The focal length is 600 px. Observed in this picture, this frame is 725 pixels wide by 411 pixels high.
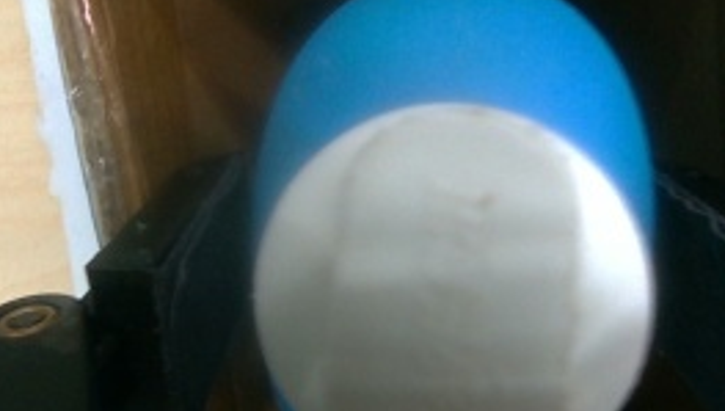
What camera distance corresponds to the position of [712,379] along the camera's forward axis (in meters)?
0.076

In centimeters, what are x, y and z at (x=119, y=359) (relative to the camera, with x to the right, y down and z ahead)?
(-2.7, 1.7, 6.9)

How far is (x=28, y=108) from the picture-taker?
0.278 meters

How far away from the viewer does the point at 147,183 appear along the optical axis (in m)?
0.081

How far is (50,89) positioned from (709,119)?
266mm

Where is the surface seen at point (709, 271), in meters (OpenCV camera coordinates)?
(0.044, 0.008, 0.075)

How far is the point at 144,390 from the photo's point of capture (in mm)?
70

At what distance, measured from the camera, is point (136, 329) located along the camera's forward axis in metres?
0.068

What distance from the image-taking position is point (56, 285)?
29.1cm

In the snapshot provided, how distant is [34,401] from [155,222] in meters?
0.025

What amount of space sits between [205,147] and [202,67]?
19 millimetres

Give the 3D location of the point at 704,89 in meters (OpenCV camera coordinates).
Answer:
(0.062, -0.021, 0.105)

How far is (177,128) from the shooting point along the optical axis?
90 mm

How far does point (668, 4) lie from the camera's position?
0.114 metres

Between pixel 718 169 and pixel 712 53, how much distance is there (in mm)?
24

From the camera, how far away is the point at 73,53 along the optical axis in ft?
0.267

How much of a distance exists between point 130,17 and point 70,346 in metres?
0.051
